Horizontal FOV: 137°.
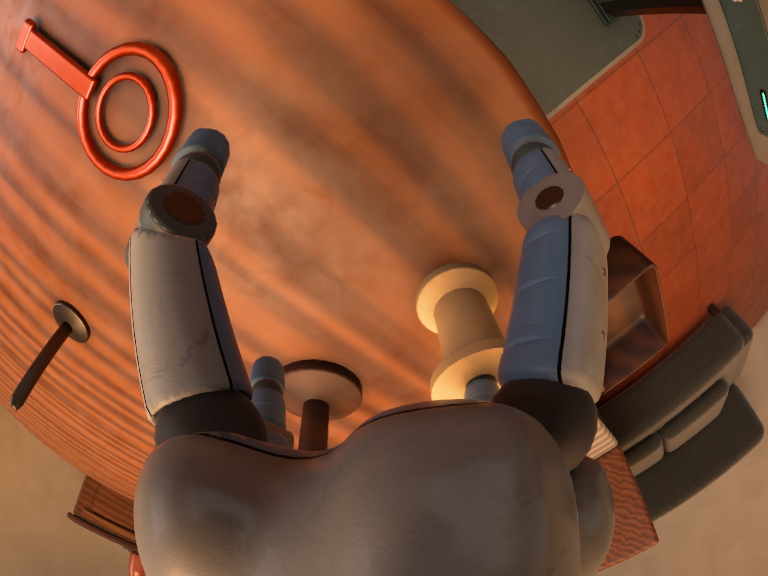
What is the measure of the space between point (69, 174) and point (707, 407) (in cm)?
268.1

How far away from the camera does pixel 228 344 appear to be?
0.06 metres

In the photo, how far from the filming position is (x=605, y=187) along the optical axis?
0.95 m

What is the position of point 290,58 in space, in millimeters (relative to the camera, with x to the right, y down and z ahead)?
(-53, -131, 146)

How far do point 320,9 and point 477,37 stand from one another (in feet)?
0.30

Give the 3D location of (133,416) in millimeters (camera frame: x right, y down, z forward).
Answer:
(-375, 192, 353)

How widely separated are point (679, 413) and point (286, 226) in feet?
8.05

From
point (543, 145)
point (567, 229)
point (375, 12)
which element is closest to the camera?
point (567, 229)

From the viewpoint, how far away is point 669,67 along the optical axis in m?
0.65

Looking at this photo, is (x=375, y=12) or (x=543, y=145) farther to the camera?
(x=375, y=12)

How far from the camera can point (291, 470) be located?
40mm

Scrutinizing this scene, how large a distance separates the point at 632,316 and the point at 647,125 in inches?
42.44

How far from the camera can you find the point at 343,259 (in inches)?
8.92

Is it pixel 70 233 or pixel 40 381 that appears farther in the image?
pixel 40 381

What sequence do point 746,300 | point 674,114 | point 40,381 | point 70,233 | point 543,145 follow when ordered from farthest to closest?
point 746,300
point 674,114
point 40,381
point 70,233
point 543,145

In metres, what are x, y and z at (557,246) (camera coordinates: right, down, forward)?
(0.038, -0.009, 0.063)

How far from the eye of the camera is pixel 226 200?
0.19 metres

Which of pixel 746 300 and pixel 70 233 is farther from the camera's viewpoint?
pixel 746 300

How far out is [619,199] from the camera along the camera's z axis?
0.97 metres

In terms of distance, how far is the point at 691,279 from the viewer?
4.077 ft

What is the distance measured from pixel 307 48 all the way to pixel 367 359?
0.25 m

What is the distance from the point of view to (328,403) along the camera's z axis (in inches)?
11.43

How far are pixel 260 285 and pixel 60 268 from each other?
232 millimetres
